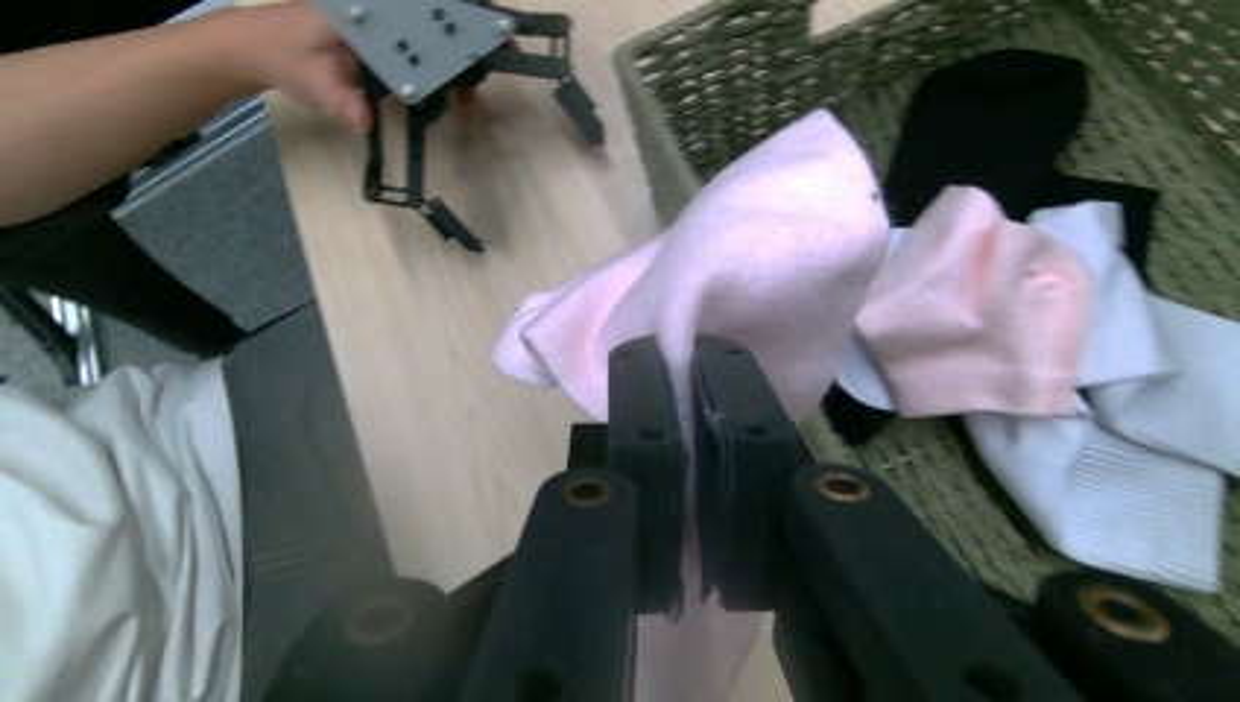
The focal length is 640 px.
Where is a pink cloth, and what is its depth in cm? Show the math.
Location: (975, 314)
Edge pixels: (971, 188), (975, 410)
Size in pixels = √((975 - 971)² + (410 - 188)²) = 222 px
Real size ≈ 9.2 cm
Depth = focal length × real size / size in pixels = 640 × 9.2 / 222 = 26.5 cm
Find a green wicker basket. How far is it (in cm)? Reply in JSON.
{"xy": [729, 71], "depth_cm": 28.8}
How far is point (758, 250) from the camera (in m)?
0.11
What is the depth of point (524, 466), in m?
0.34
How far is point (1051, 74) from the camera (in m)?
0.31
